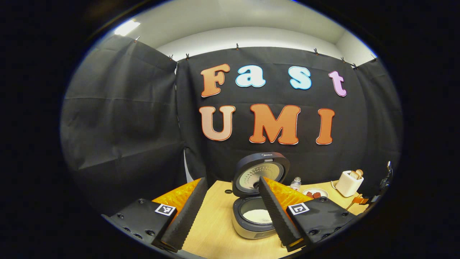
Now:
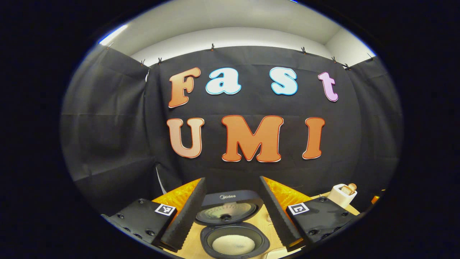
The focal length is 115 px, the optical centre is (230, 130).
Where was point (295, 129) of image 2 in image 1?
[310, 117]
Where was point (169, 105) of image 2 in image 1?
[202, 95]
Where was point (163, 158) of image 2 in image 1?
[191, 143]
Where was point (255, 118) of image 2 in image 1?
[277, 107]
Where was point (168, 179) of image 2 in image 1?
[194, 163]
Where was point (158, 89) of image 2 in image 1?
[189, 81]
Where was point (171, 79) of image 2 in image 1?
[202, 73]
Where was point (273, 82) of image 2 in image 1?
[291, 78]
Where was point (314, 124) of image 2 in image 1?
[325, 114]
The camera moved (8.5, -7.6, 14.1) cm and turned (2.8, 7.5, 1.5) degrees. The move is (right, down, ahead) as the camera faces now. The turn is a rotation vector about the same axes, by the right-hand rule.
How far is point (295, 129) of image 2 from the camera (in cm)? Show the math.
Same point in image 1: (310, 117)
Lens distortion: too large to triangulate
Depth ≈ 62.0 cm
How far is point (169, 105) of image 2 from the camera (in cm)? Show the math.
Same point in image 1: (202, 95)
Lens distortion: too large to triangulate
Depth ≈ 76.2 cm
